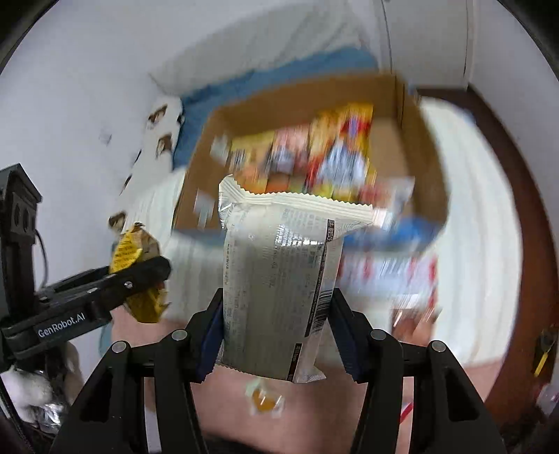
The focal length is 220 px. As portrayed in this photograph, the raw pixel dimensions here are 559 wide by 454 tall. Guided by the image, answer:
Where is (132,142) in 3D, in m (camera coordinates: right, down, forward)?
(-0.957, -0.602, 1.056)

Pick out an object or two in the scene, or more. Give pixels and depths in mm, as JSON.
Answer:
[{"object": "box", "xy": [426, 168], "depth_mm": 205}, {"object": "white snack bag", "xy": [280, 279], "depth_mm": 90}]

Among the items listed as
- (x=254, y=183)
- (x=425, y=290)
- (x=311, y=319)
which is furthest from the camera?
(x=254, y=183)

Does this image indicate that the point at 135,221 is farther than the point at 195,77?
No

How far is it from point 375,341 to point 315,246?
1.80 inches

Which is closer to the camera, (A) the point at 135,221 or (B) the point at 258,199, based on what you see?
(B) the point at 258,199

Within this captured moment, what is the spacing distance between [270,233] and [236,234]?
16 mm

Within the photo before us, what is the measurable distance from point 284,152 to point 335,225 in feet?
0.871

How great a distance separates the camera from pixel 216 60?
42.56 inches

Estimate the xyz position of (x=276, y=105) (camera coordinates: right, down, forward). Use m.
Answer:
(-0.006, -0.214, 0.309)

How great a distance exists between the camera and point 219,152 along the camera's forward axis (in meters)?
0.353

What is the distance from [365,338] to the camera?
0.074 metres

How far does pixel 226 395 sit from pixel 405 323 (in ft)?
0.927

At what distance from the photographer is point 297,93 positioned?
281 mm

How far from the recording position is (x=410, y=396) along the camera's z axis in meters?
0.163

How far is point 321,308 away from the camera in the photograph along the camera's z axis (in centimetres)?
9.3

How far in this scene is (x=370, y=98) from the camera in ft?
0.846

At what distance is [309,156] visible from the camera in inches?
11.94
